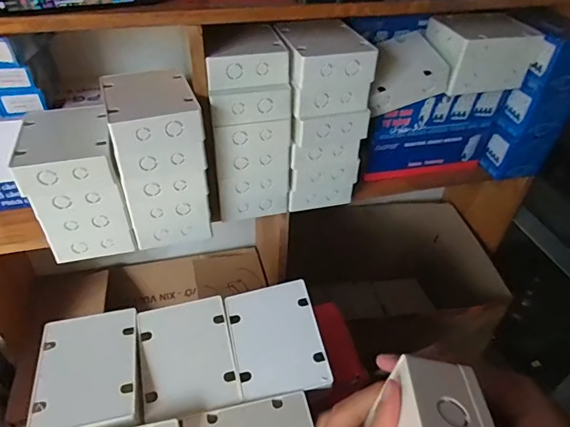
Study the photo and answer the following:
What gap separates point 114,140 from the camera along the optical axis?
1.556 feet

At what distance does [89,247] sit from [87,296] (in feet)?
1.118

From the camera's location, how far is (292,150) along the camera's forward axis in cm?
59.2

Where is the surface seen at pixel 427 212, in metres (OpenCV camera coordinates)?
(0.358, -0.003, 1.051)

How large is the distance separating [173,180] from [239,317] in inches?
7.58

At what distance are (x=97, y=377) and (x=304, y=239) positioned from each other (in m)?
0.834

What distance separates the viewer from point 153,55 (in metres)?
0.768

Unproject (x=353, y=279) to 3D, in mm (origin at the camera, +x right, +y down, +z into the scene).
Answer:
(203, 198, 1245)

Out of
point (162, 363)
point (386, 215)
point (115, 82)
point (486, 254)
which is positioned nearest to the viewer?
point (162, 363)

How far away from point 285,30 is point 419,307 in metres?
0.758

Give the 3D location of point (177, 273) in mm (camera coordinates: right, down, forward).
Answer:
(-233, 130, 909)

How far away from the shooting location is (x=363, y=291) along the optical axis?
1197 millimetres

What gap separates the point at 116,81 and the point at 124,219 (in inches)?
7.10

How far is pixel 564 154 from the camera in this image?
77.5 centimetres

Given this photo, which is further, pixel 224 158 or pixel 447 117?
pixel 447 117

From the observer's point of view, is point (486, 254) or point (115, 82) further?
point (486, 254)

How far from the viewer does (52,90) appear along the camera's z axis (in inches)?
23.72

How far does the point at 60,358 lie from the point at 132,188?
213mm

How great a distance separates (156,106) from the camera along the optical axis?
49.5 cm

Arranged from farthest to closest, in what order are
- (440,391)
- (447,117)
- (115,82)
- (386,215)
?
(386,215), (447,117), (115,82), (440,391)

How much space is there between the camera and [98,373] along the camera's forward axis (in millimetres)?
465

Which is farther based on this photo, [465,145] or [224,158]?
[465,145]

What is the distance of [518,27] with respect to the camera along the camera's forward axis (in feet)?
2.084
